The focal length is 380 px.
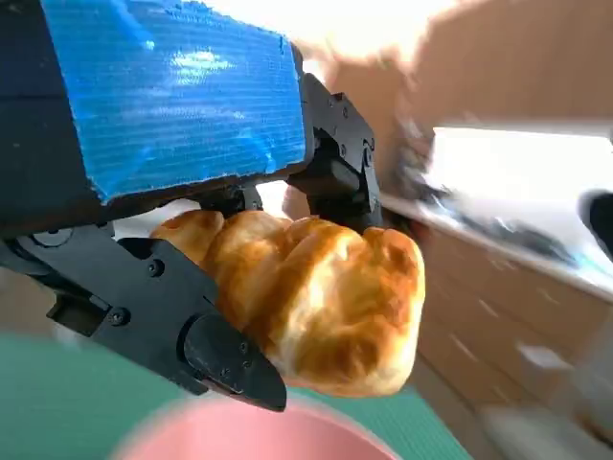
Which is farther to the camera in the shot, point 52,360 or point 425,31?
point 425,31

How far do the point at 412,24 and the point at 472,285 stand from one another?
7.202 ft

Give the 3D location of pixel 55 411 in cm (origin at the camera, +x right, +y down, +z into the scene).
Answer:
(-21.4, 15.4, 31.8)

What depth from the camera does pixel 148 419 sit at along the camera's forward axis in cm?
34.2

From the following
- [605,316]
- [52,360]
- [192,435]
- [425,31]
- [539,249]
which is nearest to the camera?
[192,435]

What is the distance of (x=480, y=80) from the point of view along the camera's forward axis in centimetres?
239.4

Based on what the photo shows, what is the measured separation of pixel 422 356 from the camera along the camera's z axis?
2244 millimetres

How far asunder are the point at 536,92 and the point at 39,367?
2.370 m

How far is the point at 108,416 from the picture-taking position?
331 mm

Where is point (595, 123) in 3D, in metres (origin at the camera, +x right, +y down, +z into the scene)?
(1.297, -0.488, 1.663)

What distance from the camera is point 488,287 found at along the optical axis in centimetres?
190.6

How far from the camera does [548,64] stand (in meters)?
1.935

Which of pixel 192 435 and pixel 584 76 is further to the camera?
pixel 584 76

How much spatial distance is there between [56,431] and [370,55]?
3.278 meters

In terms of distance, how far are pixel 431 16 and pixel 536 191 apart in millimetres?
1849

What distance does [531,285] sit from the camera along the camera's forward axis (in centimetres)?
167.8

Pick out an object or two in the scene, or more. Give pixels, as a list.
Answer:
- roll (326, 297)

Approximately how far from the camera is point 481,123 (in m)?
2.344
